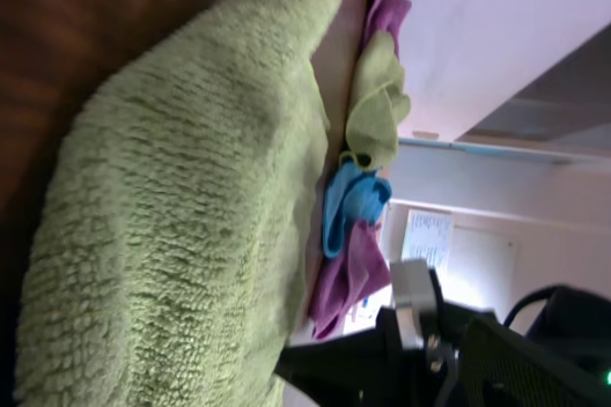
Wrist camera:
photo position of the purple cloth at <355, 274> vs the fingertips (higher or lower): higher
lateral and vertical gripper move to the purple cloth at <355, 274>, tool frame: right by 8.6 centimeters, then down by 21.1 centimeters
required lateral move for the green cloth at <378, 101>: right
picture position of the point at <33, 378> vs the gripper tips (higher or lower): lower
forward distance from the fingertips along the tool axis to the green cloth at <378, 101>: 39.2 centimeters
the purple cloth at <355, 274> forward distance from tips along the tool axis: 30.0 centimeters
